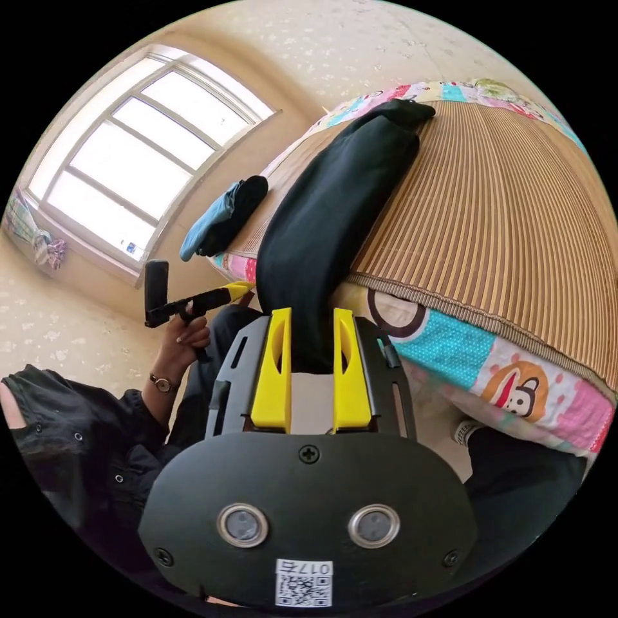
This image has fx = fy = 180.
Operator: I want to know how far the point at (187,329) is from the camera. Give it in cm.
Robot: Around 27.0 centimeters.
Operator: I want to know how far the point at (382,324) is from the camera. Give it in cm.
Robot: Around 16.2 centimeters.
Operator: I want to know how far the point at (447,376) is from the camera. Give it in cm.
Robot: Around 12.1 centimeters.
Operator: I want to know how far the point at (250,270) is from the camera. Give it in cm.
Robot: Around 37.5 centimeters.
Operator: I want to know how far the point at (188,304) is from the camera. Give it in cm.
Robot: Around 25.4 centimeters.
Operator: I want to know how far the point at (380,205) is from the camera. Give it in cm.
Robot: Around 18.8 centimeters.
